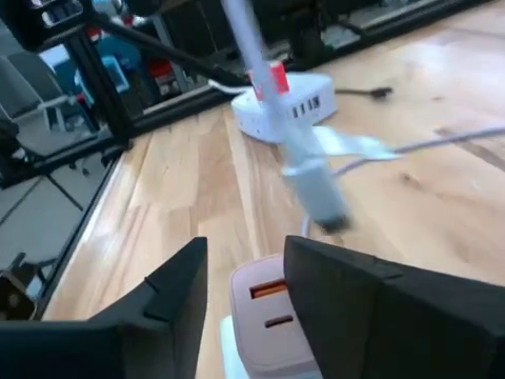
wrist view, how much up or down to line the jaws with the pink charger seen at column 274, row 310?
I'd say 1.2cm down.
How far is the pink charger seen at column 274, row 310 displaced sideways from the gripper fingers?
Best guess: 0.8cm right.
